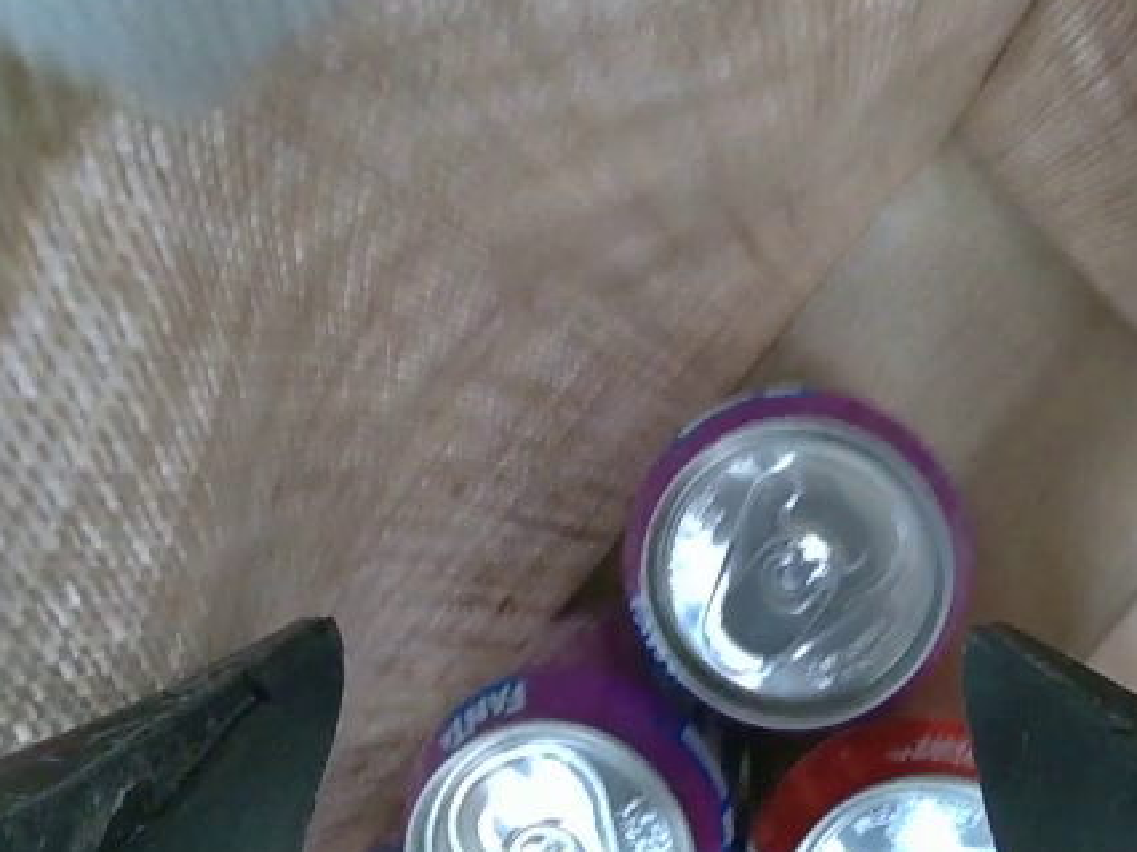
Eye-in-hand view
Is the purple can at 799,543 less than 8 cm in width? Yes.
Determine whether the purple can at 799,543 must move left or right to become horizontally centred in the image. left
